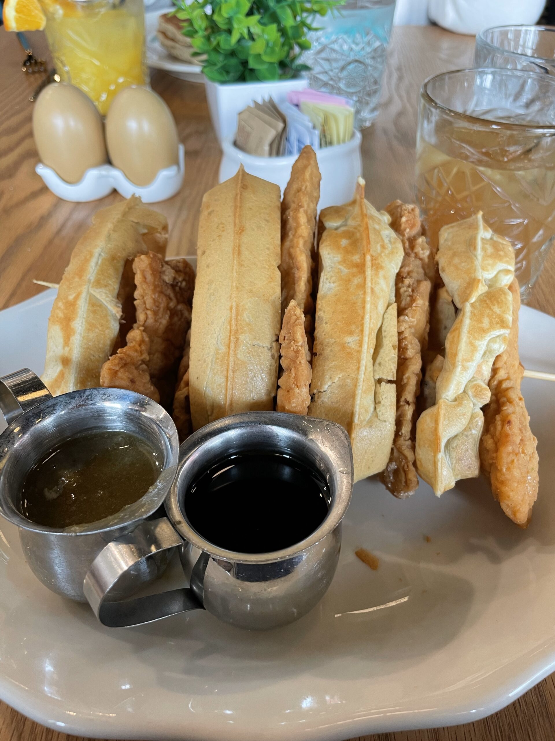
- Width of the ceramic egg figurine @ <140, 135> please. I need it in centimetres.
= 4.9
- Taking depth into account, what's the distance between the ceramic egg figurine @ <140, 135> and the white ceramic egg holder @ <116, 182> in centimetres?
= 4.2
- Length of the white ceramic egg holder @ <116, 182> (longest side) in centimetres?
= 9.9
